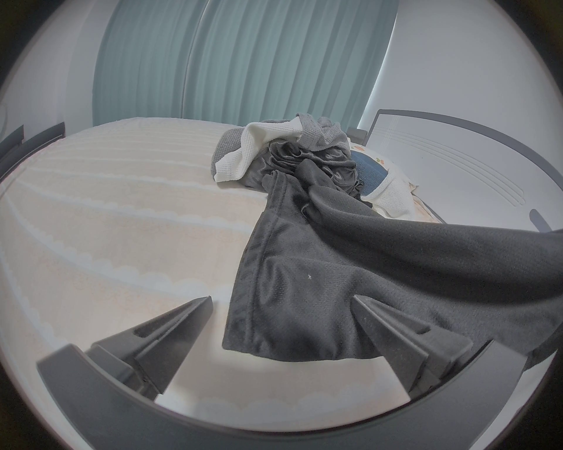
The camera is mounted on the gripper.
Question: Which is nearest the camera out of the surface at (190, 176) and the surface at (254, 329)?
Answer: The surface at (254, 329)

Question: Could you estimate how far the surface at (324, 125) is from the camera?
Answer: 247 millimetres

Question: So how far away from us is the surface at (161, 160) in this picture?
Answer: 240 millimetres

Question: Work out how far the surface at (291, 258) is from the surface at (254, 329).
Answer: 62 millimetres

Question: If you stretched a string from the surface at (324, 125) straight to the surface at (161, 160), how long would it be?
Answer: 324 millimetres

